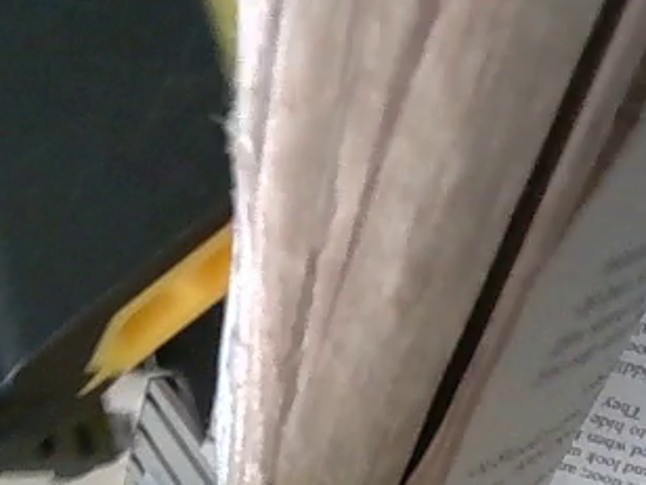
Guess how far the surface at (208, 194) is from the lens. (Unit: cm)
8.1 centimeters

Compute the norm of the vector from the surface at (3, 82) to the surface at (122, 223). (Unit: cm)
2.1 centimeters

Say the depth of the surface at (164, 202). (Unit: cm)
8.1 centimeters

Give me the depth of the surface at (122, 223). (Unit: cm)
8.0 centimeters

